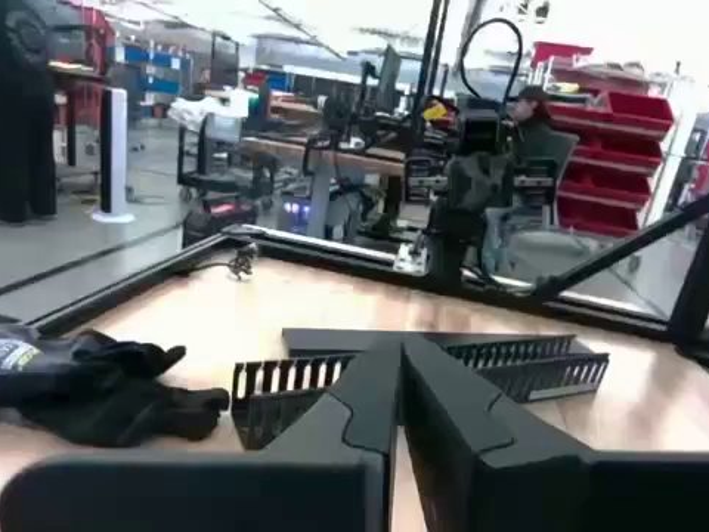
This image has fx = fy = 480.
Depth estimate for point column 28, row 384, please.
345 millimeters.

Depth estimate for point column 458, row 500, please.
68 millimeters.

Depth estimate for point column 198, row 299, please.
582 millimeters.

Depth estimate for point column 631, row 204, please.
2930 millimeters.

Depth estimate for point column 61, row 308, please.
467 millimeters.

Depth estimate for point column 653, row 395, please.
524 millimeters.

